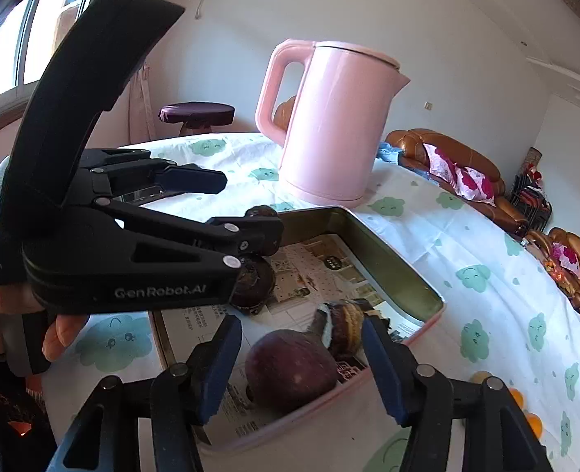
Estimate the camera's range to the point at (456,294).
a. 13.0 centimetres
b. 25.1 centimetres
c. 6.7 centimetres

b

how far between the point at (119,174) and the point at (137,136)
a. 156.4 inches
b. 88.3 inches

b

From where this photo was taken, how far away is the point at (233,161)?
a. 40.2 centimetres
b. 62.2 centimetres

a

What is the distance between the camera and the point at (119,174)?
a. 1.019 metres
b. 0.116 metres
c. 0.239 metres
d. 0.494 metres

b

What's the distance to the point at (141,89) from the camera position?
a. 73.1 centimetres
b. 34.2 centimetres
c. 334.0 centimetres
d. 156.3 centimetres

d

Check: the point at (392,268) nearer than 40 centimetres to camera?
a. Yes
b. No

a

